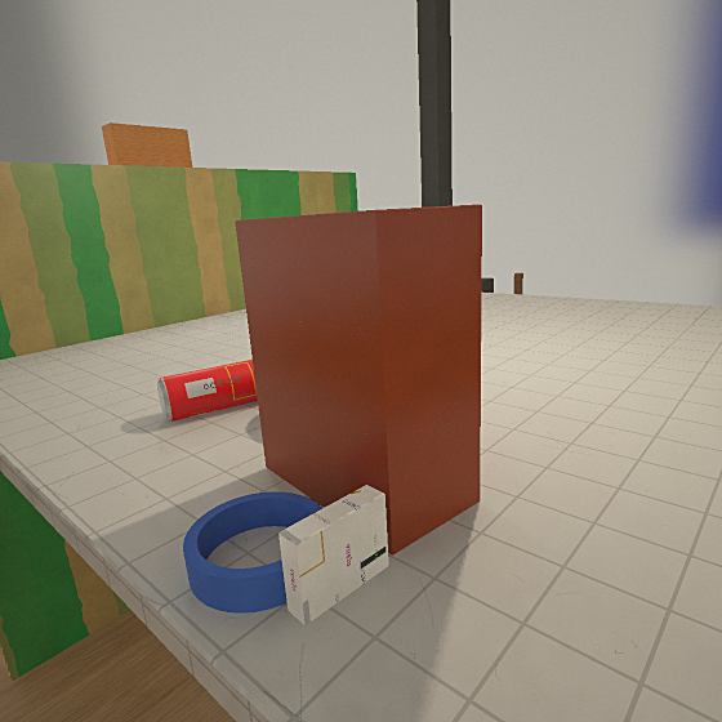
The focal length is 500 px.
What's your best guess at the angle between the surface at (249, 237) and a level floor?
90 deg

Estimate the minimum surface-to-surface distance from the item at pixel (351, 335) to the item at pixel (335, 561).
1 centimeter

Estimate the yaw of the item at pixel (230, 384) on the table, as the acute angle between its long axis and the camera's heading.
60 deg

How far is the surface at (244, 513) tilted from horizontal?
90 deg

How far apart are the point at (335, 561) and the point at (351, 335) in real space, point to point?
13 centimeters

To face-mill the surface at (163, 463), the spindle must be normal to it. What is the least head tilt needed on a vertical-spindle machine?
0 deg

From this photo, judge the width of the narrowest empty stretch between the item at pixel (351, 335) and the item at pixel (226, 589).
2 centimeters

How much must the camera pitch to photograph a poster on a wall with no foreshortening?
16 deg

